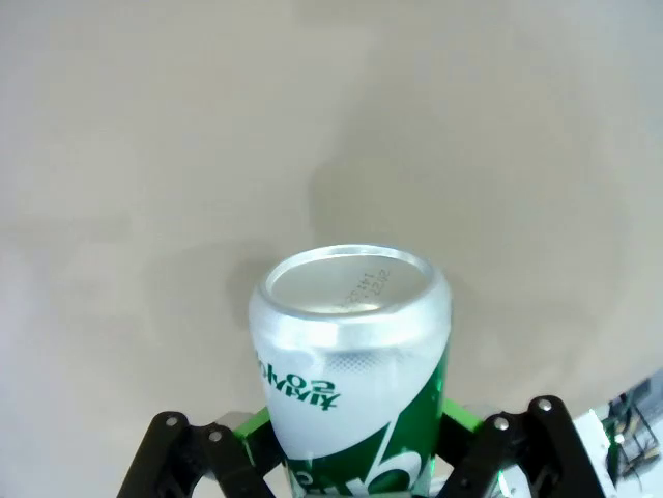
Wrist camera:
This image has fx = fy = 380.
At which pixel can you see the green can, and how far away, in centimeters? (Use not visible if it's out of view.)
352,406, 8.4 cm

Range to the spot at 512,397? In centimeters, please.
24.2 cm

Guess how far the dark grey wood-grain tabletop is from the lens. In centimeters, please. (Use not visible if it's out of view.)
not visible

